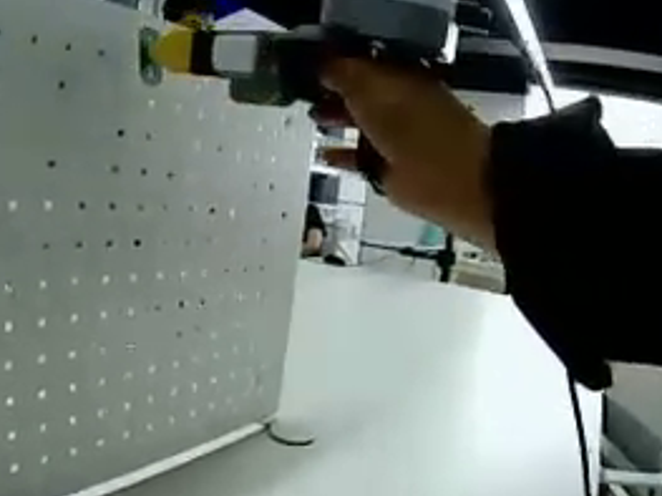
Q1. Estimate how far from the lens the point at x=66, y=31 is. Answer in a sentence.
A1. From where the picture was taken, the point at x=66, y=31 is about 0.288 meters away.

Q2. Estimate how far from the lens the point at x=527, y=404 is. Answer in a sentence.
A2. From where the picture was taken, the point at x=527, y=404 is about 0.744 meters away.

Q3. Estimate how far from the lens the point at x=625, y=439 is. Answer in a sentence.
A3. From where the picture was taken, the point at x=625, y=439 is about 1.112 meters away.

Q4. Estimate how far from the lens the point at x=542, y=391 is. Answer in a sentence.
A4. From where the picture was taken, the point at x=542, y=391 is about 0.818 meters away.

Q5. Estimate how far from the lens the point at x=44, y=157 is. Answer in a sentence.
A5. From where the picture was taken, the point at x=44, y=157 is about 0.291 meters away.

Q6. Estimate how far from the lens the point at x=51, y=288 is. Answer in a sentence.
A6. From where the picture was taken, the point at x=51, y=288 is about 0.311 meters away.

